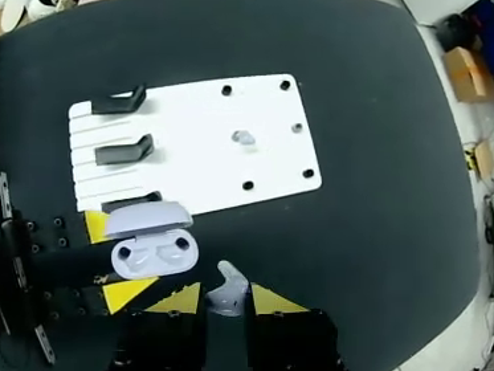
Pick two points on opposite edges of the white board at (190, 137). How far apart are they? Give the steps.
Physical size ≈ 15.7 cm
Edge pixels: (182, 85), (202, 212)
Size in the image = √((202 − 182)² + (212 − 85)²) = 129 px
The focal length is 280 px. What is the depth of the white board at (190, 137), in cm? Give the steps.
Depth = focal length × physical size ÷ size in the image = 280 × 15.7 ÷ 129 = 34.1 cm
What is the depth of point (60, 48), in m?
0.318
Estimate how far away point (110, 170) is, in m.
0.303
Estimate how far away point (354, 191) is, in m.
0.362
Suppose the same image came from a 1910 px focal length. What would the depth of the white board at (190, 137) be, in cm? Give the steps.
Depth = focal length × physical size ÷ size in the image = 1910 × 15.7 ÷ 129 = 232.5 cm
